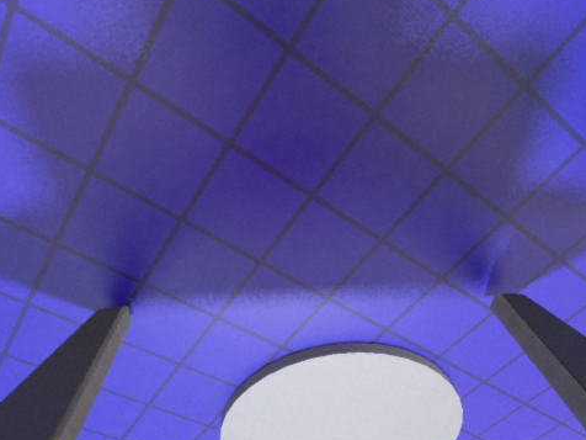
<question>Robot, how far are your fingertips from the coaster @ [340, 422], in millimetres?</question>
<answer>55</answer>
